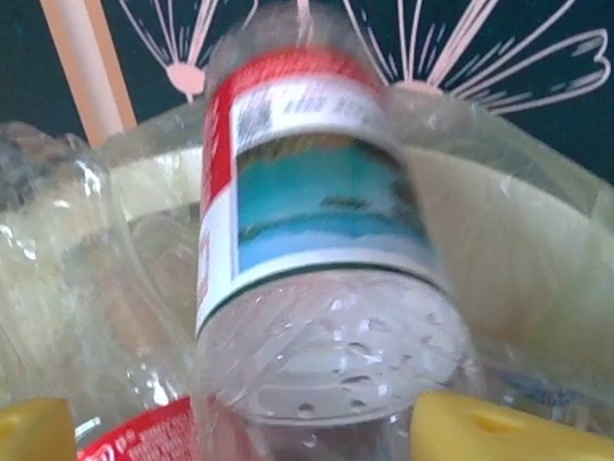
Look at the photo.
<question>What lateral offset do the fingertips have to make up to be aligned with the blue-labelled bottle at [317, 239] in meters?</question>
<answer>For the fingers to line up with the blue-labelled bottle at [317, 239], the hand should shift 0.017m right.</answer>
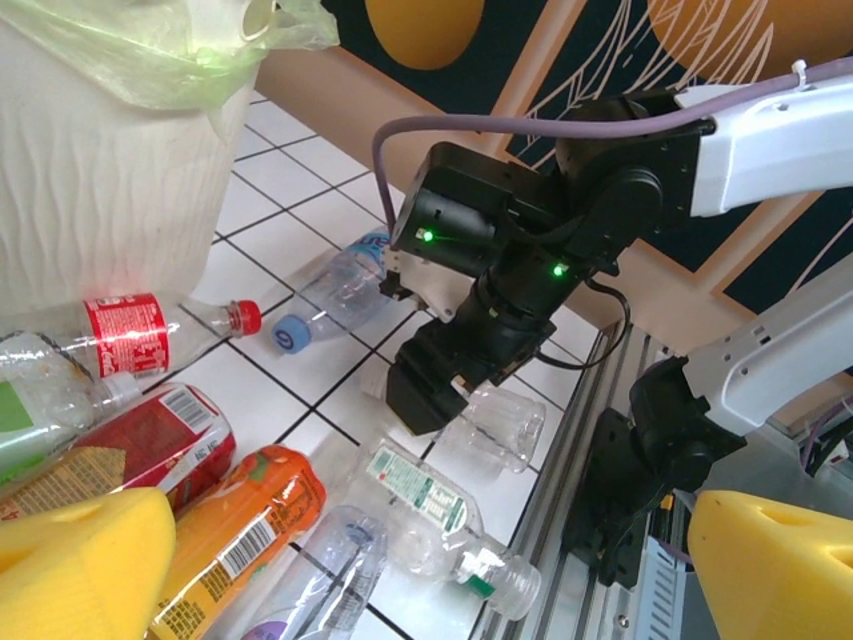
<question>What lateral offset do the fingertips have to make up to be aligned with the blue-capped bottle at [333, 287] in meters?</question>
<answer>For the fingers to line up with the blue-capped bottle at [333, 287], the hand should shift 0.086m left.</answer>
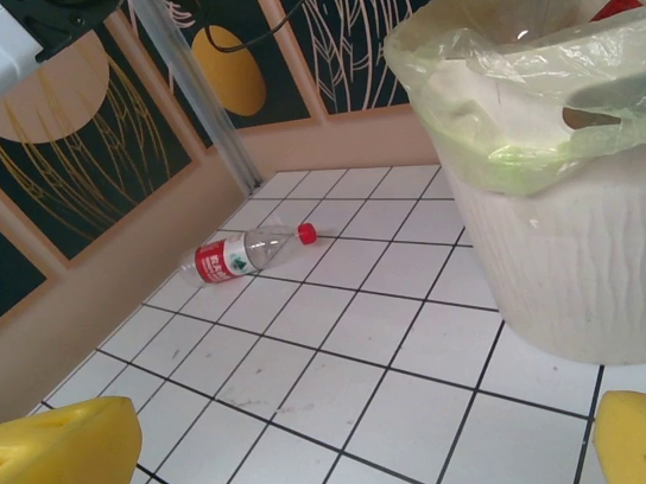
<question>What lateral offset do the fingertips have to make up to be aligned with the bag-lined white bucket at [593, 253] in meters?</question>
<answer>For the fingers to line up with the bag-lined white bucket at [593, 253], the hand should shift 0.164m right.</answer>
